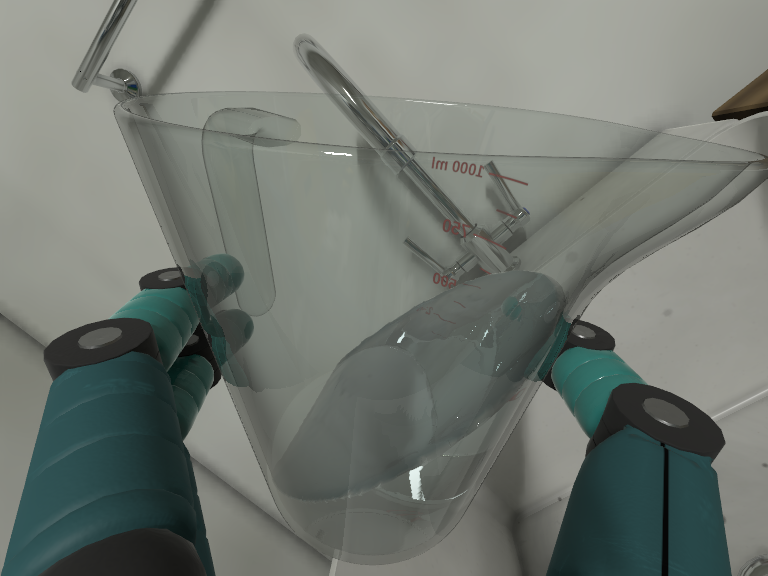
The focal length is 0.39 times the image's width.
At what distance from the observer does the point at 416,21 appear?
43.5 cm

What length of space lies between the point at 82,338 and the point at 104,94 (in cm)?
64.6

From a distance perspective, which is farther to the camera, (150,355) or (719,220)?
(719,220)

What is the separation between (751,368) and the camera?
0.414 metres

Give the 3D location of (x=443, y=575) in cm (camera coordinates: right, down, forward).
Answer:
(6.7, 32.1, 36.8)

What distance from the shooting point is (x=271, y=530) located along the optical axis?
0.774 m

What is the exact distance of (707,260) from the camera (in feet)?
1.260

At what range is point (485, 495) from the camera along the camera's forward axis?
0.522 m

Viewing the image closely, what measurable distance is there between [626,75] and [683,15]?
8.1 cm

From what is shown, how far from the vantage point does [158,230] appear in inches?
22.42

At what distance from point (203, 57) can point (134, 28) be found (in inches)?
4.06

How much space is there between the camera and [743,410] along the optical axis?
421 mm

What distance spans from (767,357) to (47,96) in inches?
42.28

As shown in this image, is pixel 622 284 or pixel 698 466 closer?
pixel 698 466

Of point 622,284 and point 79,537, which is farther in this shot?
point 622,284

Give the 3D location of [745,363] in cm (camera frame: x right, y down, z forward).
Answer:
(45.4, 9.5, 41.3)

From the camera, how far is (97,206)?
0.565m

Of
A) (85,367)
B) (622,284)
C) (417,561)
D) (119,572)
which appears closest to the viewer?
(119,572)

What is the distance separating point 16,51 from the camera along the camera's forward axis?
49.3 centimetres

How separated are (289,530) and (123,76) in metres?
0.971

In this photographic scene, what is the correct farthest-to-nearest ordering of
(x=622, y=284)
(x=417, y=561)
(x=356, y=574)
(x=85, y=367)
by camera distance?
(x=622, y=284) → (x=417, y=561) → (x=356, y=574) → (x=85, y=367)

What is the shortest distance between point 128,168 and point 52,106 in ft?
0.450

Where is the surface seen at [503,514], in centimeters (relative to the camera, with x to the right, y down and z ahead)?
(19.1, 36.2, 52.5)
